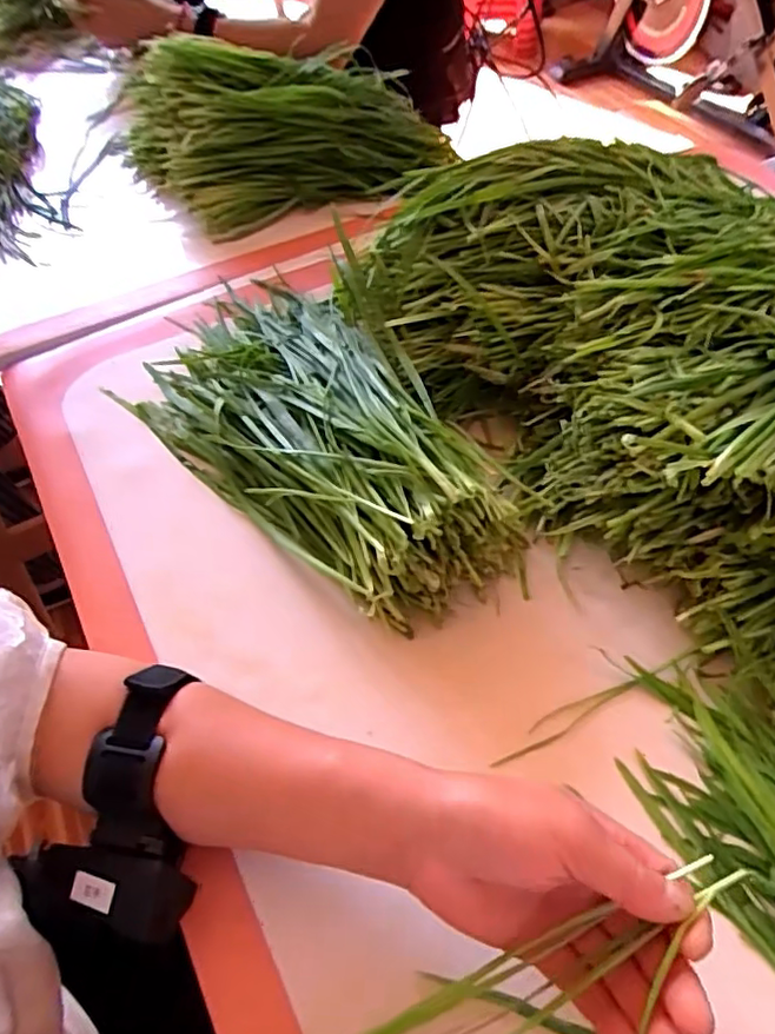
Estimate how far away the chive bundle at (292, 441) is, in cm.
48.2
